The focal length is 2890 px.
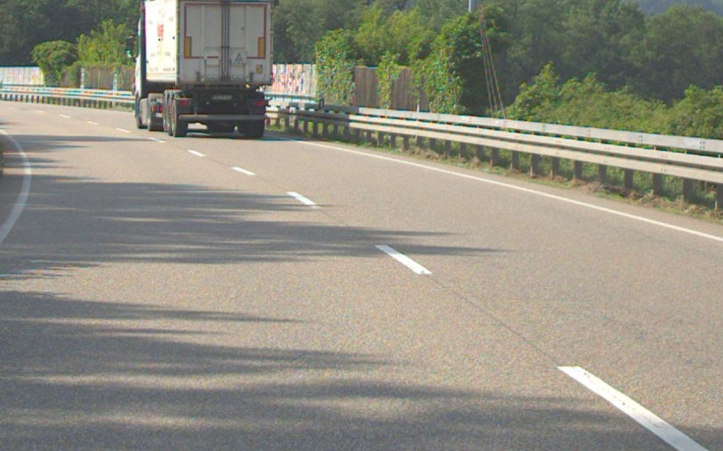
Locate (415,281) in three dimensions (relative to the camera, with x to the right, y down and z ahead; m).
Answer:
(0.42, 0.43, 22.45)

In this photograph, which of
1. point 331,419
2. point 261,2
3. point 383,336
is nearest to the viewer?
point 331,419

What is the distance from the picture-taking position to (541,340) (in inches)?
692

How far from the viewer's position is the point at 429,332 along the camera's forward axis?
17943mm

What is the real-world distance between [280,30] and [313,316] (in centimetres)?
5434

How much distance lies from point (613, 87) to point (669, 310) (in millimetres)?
50926

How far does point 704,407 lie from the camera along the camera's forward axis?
1386cm

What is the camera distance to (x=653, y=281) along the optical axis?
75.9 feet

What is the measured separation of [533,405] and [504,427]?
0.91 meters

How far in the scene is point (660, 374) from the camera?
15623 mm

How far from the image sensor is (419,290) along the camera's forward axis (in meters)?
21.4

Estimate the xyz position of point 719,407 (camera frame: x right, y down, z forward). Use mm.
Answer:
(1708, 864, 13897)

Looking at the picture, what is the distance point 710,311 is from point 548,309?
1140 millimetres

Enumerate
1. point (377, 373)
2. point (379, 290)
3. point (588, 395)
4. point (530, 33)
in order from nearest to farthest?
point (588, 395) < point (377, 373) < point (379, 290) < point (530, 33)

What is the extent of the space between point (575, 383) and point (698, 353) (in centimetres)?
192

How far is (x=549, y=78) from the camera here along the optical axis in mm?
76060

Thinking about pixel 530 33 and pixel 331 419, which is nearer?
pixel 331 419

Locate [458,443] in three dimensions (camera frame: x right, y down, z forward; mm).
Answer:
(411, 916, 12275)

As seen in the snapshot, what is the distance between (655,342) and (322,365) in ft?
8.77

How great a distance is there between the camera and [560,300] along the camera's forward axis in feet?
67.8

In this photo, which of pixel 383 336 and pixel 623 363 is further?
pixel 383 336

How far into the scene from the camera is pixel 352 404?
1375cm

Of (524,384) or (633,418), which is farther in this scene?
(524,384)
